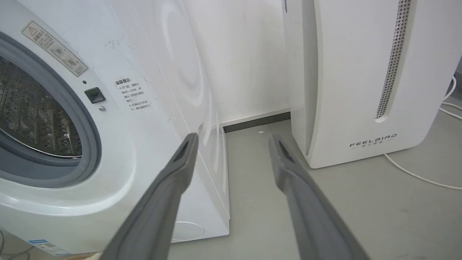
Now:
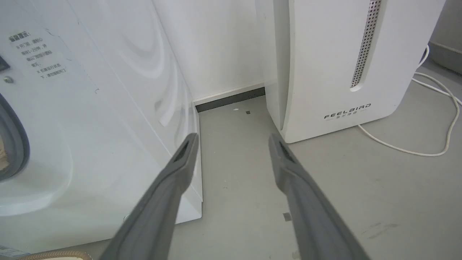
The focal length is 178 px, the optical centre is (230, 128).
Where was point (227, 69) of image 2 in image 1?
[254, 95]
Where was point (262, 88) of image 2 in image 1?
[288, 113]
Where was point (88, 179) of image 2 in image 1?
[142, 189]
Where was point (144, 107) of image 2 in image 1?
[193, 131]
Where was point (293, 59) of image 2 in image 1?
[320, 93]
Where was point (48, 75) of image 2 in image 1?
[137, 108]
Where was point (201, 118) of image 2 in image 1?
[228, 138]
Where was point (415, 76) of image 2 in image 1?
[443, 106]
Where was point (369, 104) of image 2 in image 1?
[395, 134]
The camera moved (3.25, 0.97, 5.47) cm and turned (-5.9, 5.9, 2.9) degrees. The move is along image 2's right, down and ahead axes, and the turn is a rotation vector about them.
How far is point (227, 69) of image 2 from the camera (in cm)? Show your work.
Match in image 1: (254, 95)
Lens distortion: small
With the camera's turn undone = (254, 95) rotated by (5.9, -5.9, -2.9) degrees = (234, 75)
Parallax in x = 234 − 227 = 7 px, too small to triangulate
Estimated depth ≈ 75.1 cm
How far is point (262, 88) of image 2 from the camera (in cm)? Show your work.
Match in image 1: (288, 113)
Lens distortion: small
With the camera's turn undone = (288, 113) rotated by (5.9, -5.9, -2.9) degrees = (268, 93)
Parallax in x = 268 − 262 = 6 px, too small to triangulate
Estimated depth ≈ 82.4 cm
